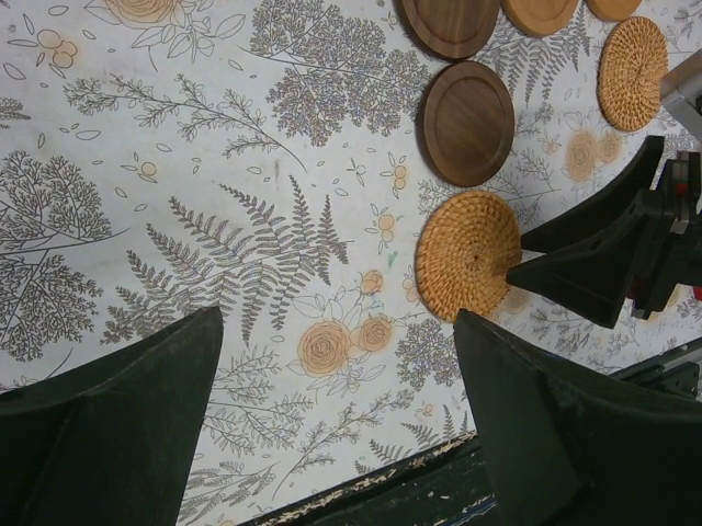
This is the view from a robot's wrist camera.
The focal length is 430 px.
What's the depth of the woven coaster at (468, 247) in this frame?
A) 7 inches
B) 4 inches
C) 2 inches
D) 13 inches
D) 13 inches
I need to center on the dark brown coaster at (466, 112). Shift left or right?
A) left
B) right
B) right
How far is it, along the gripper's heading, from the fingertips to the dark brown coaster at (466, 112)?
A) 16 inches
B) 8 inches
B) 8 inches
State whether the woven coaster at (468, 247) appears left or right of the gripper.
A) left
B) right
B) right
